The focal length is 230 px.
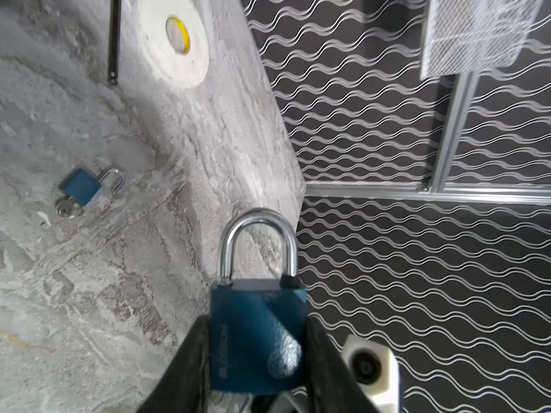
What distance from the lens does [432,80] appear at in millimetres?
507

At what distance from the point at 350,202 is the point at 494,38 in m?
0.556

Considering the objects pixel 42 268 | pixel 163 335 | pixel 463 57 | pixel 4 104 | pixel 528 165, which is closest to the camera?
pixel 4 104

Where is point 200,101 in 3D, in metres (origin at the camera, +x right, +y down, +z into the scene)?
(-0.118, -0.153, 0.344)

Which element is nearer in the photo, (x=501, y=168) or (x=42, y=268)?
(x=42, y=268)

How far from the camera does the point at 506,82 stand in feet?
1.562

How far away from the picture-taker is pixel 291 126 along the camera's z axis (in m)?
0.695

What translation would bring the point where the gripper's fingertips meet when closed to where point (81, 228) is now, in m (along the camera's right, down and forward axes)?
(-0.182, -0.026, 0.117)

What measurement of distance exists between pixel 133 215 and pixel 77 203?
0.194 feet

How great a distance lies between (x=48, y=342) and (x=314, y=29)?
61.1cm

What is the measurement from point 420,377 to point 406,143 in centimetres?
51.8

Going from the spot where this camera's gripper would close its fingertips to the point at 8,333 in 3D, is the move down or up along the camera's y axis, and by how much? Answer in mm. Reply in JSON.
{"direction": "down", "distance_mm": 49}

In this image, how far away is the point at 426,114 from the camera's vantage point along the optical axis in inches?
22.52

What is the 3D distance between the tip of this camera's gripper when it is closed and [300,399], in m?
0.129

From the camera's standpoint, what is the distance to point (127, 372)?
0.271m

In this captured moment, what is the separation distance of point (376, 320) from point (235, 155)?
0.523m

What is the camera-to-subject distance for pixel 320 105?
0.618 metres

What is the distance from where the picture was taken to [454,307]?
0.584 m

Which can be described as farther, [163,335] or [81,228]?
[163,335]

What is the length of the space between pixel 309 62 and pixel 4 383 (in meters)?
0.645

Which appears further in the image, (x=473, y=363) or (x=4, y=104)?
(x=473, y=363)

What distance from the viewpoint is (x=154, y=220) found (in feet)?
0.942

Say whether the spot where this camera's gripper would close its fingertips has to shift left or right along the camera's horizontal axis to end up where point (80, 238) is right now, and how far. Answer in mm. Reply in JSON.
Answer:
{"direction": "left", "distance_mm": 183}

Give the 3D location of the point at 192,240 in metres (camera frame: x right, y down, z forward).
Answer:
(-0.130, 0.047, 0.350)

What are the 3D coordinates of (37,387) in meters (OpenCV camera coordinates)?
(-0.207, 0.146, 0.194)

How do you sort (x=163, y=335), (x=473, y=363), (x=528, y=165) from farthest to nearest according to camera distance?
(x=528, y=165) > (x=473, y=363) > (x=163, y=335)

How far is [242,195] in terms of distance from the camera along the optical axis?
0.471 metres
